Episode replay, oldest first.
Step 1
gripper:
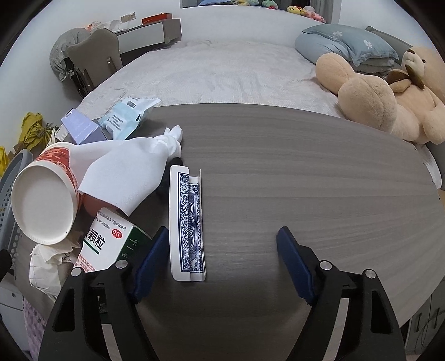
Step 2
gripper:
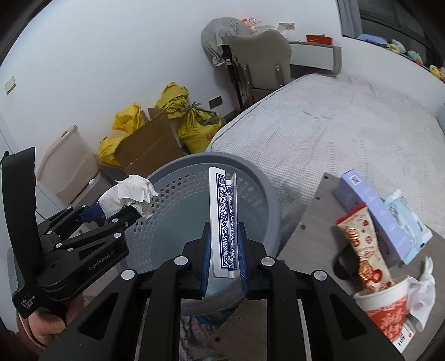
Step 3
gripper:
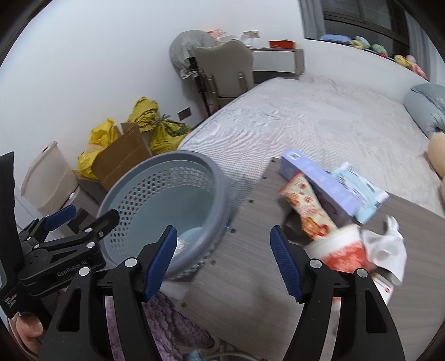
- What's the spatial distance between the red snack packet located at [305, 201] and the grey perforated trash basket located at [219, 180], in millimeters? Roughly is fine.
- 128 millimeters.
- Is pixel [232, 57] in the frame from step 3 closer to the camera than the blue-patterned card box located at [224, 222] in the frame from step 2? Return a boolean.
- False
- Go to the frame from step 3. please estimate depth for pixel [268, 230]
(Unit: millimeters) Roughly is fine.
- 228 millimeters.
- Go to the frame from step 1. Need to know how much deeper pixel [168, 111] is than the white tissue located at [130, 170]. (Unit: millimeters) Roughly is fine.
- 119 millimeters.
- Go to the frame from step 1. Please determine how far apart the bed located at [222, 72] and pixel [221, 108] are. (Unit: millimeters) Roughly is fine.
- 456 millimeters.
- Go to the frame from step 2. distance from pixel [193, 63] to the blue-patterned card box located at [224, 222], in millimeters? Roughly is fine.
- 1479 millimeters.
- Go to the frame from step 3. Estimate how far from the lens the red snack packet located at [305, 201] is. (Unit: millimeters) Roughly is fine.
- 197 millimeters.
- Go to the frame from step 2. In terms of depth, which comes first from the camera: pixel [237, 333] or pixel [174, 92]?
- Pixel [237, 333].
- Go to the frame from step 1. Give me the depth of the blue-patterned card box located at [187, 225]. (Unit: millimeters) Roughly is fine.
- 117 millimeters.
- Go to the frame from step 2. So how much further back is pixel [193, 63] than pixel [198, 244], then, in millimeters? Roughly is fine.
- 1020 millimeters.
